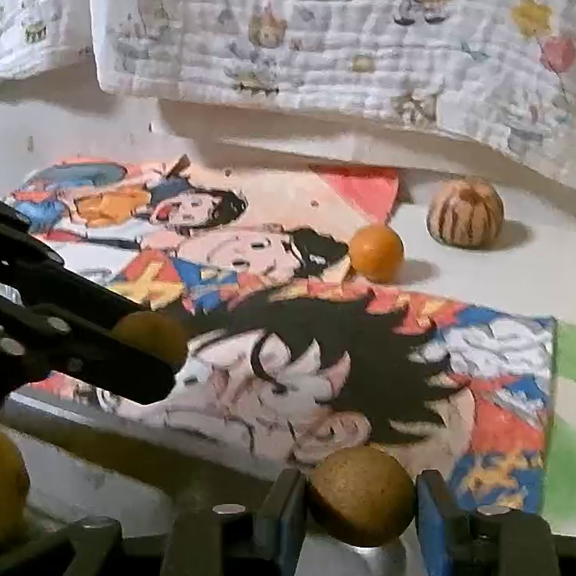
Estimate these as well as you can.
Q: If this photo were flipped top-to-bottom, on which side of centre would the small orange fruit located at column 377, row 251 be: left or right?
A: right
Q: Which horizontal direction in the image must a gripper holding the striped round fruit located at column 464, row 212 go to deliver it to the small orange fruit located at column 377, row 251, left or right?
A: left
